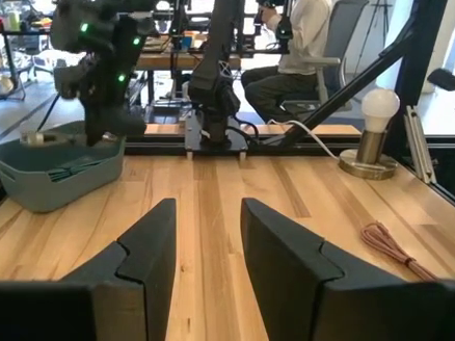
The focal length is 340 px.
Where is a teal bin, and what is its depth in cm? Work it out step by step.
Location: (56, 186)
Opposite edges: (1, 178), (122, 169)
Size in the image = sqrt((122 - 1)^2 + (178 - 169)^2) = 121 px
Real size ≈ 19.3 cm
Distance from the camera = focal length * real size / size in the image = 340 * 19.3 / 121 = 54.2 cm
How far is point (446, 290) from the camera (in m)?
0.035
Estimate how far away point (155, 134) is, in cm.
76.9
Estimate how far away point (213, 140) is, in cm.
69.9
